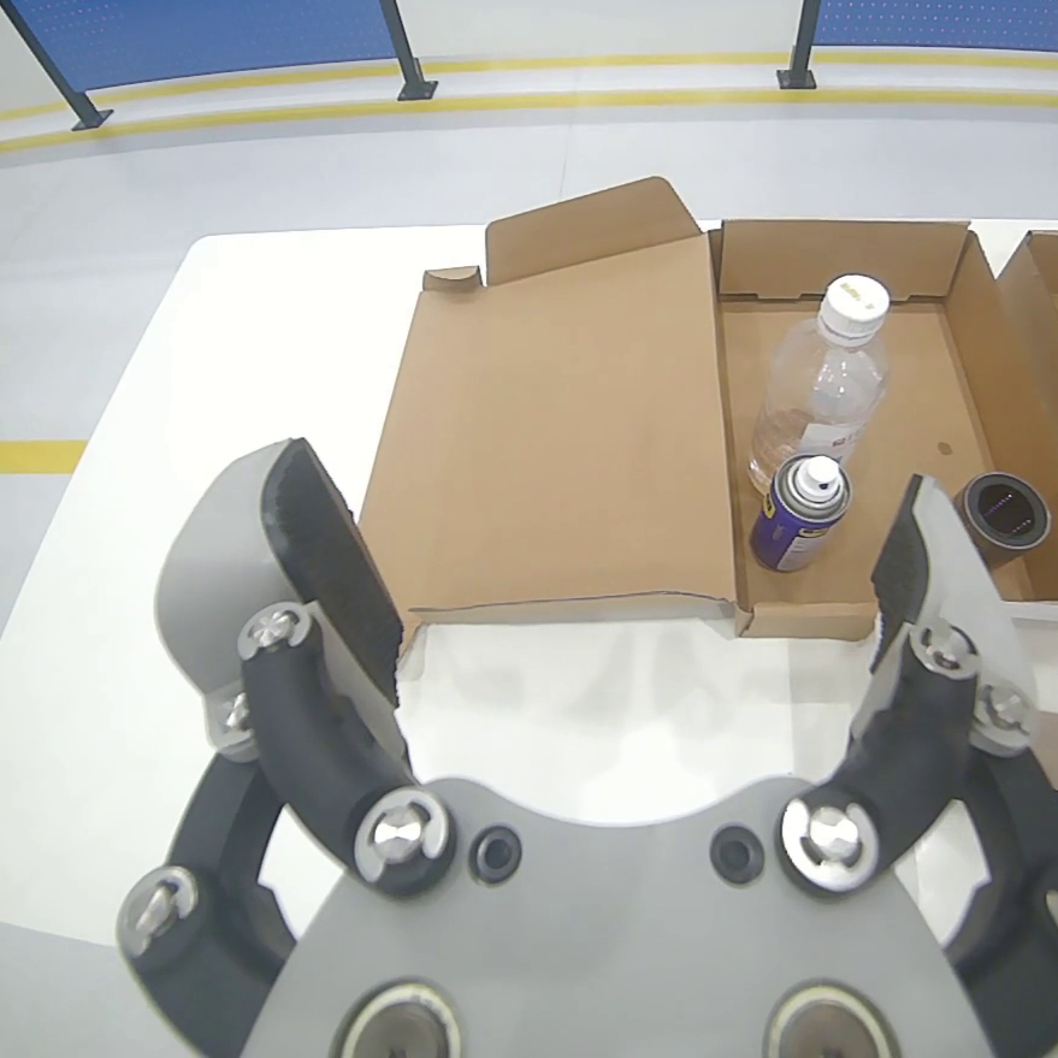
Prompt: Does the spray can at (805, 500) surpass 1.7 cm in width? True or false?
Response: True

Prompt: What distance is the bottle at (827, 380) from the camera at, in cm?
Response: 30.3 cm

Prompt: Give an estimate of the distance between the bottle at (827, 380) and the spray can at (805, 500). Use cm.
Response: 6.5 cm

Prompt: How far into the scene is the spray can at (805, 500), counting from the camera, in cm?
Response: 31.2 cm

